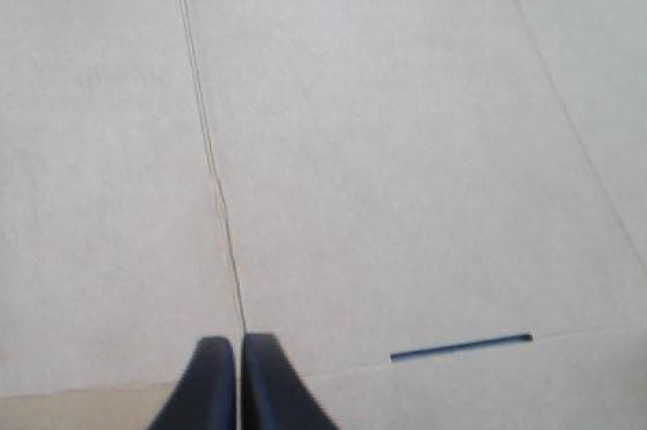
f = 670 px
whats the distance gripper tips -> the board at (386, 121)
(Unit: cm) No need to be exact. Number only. 22
